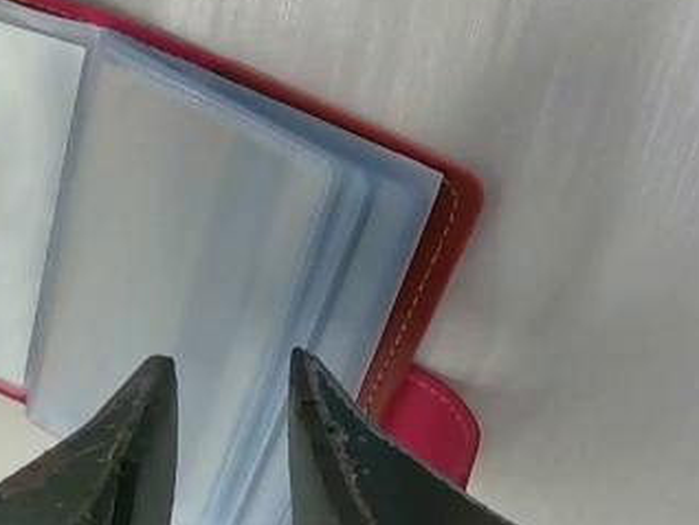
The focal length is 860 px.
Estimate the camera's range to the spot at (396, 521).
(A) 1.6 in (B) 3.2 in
B

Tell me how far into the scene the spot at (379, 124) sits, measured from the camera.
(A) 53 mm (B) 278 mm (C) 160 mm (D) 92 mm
C

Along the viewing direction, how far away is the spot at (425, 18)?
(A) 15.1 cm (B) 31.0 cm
A

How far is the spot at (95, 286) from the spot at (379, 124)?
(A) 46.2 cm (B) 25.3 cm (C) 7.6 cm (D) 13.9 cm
C

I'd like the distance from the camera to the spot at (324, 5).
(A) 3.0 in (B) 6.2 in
B

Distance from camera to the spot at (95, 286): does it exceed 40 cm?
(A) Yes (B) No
B

